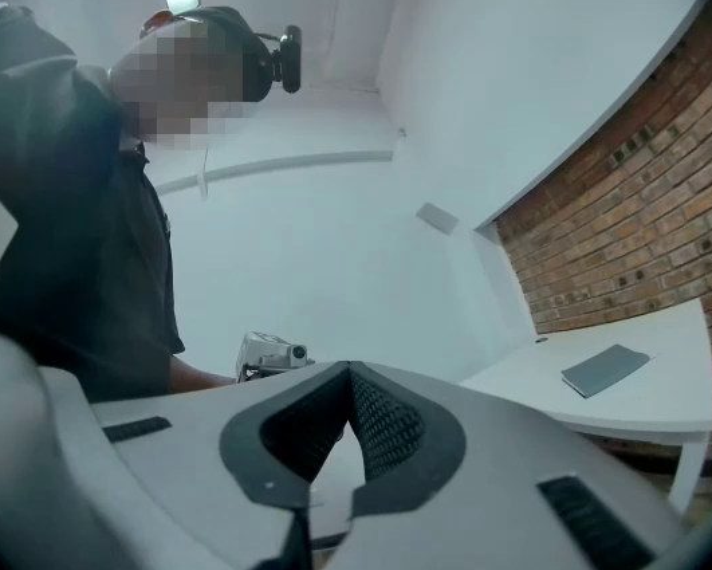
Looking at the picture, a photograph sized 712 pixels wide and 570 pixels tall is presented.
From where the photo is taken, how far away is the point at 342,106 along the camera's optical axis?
4.330ft

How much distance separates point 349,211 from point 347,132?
2.273 feet

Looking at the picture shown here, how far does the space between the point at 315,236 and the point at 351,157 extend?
65.5 centimetres

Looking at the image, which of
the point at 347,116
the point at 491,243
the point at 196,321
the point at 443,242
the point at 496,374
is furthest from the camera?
the point at 347,116

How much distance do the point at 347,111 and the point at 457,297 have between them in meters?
1.615

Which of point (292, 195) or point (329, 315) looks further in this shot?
point (292, 195)

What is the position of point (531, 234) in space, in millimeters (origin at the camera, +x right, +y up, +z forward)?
(867, 235, 792)

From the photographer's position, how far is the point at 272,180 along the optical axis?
3.683 feet

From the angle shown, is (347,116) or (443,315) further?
(347,116)

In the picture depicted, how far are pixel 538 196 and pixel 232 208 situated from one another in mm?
1623

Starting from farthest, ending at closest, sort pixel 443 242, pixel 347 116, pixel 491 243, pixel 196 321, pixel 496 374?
pixel 347 116 → pixel 443 242 → pixel 491 243 → pixel 196 321 → pixel 496 374

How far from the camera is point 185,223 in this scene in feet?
3.209

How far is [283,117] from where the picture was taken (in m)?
1.227

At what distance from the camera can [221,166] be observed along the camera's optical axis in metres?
1.064

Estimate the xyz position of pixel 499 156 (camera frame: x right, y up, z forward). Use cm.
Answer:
(65.6, 57.1, 69.7)

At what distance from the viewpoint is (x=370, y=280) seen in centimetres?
101.6

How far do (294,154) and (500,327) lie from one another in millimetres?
1568

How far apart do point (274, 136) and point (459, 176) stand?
1.272m

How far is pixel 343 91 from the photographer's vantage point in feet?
4.569

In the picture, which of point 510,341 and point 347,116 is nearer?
point 510,341

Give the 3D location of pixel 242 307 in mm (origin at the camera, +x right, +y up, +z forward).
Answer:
(-551, -117, 906)

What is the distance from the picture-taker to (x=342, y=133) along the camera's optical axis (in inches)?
48.22

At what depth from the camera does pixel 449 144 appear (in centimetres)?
94.5
